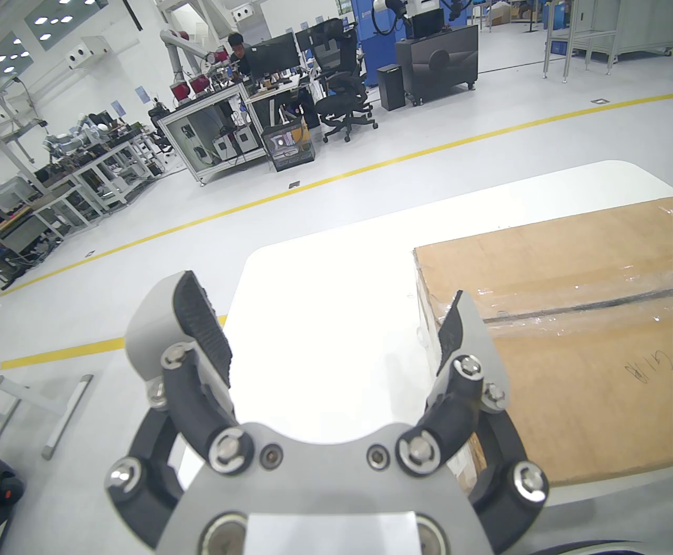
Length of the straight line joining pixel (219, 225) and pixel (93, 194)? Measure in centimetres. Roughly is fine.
294 centimetres

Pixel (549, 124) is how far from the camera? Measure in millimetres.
2041 millimetres

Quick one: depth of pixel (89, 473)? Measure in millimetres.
1004 millimetres

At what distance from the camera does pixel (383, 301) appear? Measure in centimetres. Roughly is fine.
46 centimetres

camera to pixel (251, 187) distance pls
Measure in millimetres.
2821 millimetres

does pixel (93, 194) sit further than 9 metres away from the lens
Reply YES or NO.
NO

